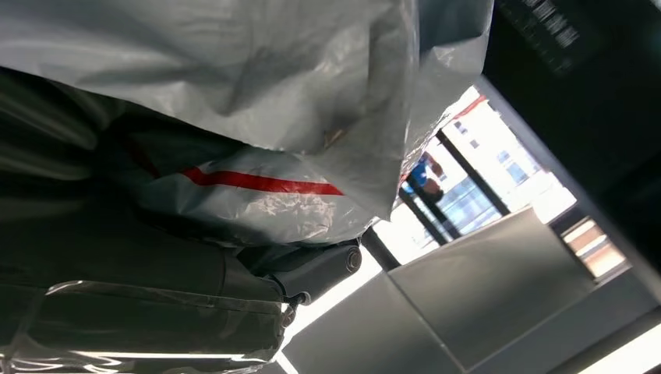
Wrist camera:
estimated 3D distance, the surface at (545,61) to the surface at (556,136) = 6.9cm.
camera-to-surface at (597,153) distance = 30.2cm.
the surface at (568,142) depth (from camera) = 30.6cm.
the surface at (556,136) distance from lens = 30.7cm.
the surface at (568,142) distance from the surface at (634,47) = 9.2cm.
